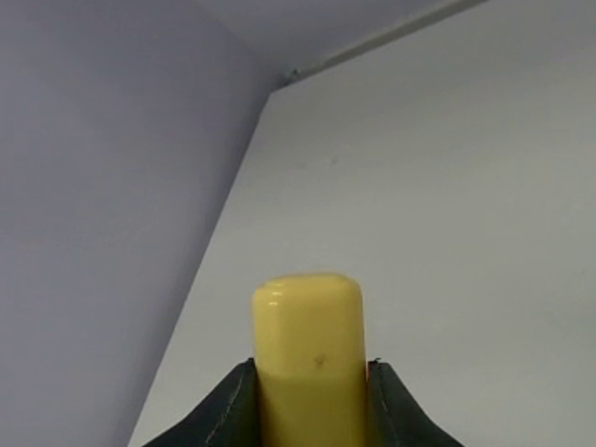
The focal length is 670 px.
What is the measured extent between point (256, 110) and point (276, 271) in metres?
0.283

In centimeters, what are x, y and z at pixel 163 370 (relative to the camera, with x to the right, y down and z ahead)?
(-13.8, 15.2, 68.1)

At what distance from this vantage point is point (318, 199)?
63.0 cm

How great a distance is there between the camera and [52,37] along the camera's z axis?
27.32 inches

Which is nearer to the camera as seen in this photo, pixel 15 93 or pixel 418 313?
pixel 418 313

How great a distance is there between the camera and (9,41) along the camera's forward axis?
66.8cm

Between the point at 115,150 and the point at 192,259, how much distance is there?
14.4 cm

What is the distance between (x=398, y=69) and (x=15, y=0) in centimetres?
37.3

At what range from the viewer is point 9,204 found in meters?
0.652

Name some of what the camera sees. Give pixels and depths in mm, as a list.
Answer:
- yellow cap [309, 348]: 135 mm

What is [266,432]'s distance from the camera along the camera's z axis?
5.37 inches

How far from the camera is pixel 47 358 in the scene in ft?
2.163

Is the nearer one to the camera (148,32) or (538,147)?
(538,147)

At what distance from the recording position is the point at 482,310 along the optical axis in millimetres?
410

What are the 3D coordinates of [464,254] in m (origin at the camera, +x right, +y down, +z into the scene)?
(0.114, 0.021, 0.449)

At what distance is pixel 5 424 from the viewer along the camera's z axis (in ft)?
2.066

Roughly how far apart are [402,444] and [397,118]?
529 millimetres

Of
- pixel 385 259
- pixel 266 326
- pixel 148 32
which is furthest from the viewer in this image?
pixel 148 32
